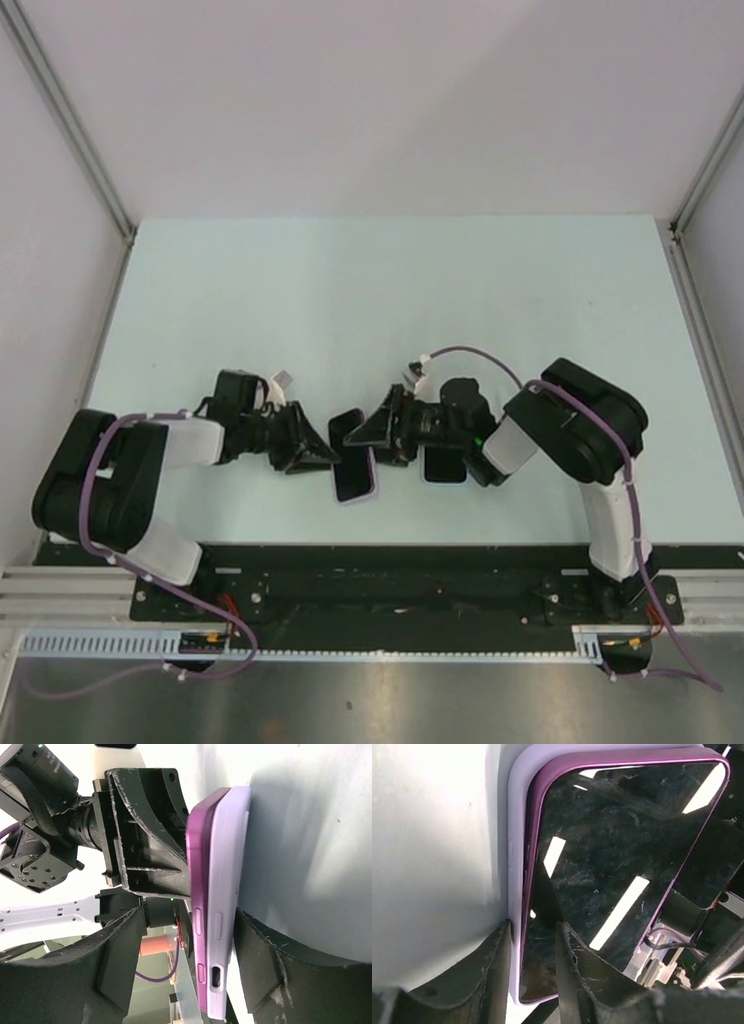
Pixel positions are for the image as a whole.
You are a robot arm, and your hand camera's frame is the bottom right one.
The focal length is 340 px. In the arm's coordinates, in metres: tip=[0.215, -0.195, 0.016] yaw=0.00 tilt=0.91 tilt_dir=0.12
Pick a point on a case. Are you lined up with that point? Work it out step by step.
Case: pixel (516, 835)
Spot straight below the gripper: (532, 929)
Error right in the image ≈ 0.000 m
Error up in the image ≈ 0.048 m
Image right, in the arm's axes = (cos(yaw), sin(yaw)) = (cos(0.00), sin(0.00)) = (1.000, 0.000)
Image up, in the arm's axes = (-sin(yaw), cos(yaw)) = (0.000, 1.000)
Move = error right × image right + error up × image up = 0.000 × (1.000, 0.000) + 0.048 × (0.000, 1.000) = (0.000, 0.048) m
Target = tip + move = (0.215, -0.195) + (0.000, 0.048) = (0.215, -0.147) m
Distance to move = √(0.000² + 0.048²) = 0.048 m
Lined up (within 0.02 m)? 0.048 ≥ 0.02, so no
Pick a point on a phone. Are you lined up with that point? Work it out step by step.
Phone: pixel (619, 842)
Spot straight below the gripper: (532, 929)
Error right in the image ≈ 0.034 m
Error up in the image ≈ 0.035 m
Image right, in the arm's axes = (cos(yaw), sin(yaw)) = (cos(0.00), sin(0.00)) = (1.000, 0.000)
Image up, in the arm's axes = (-sin(yaw), cos(yaw)) = (0.000, 1.000)
Move = error right × image right + error up × image up = 0.034 × (1.000, 0.000) + 0.035 × (0.000, 1.000) = (0.034, 0.035) m
Target = tip + move = (0.215, -0.195) + (0.034, 0.035) = (0.249, -0.160) m
Distance to move = √(0.034² + 0.035²) = 0.049 m
Lined up (within 0.02 m)? 0.049 ≥ 0.02, so no
